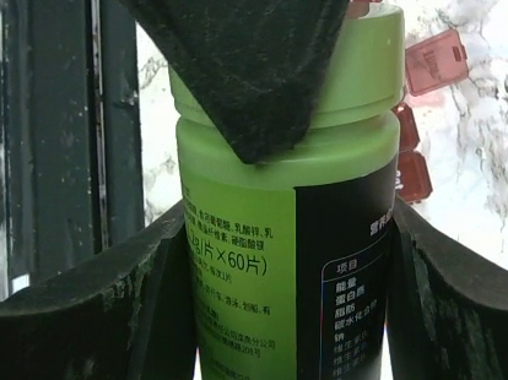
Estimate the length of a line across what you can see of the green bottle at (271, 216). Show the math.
Actual size ≈ 4.4 cm
Edges: (185, 216), (390, 216)
Apparent size = 390 - 185 = 205 px
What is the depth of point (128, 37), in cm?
32.8
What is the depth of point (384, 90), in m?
0.088
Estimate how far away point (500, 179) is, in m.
0.287
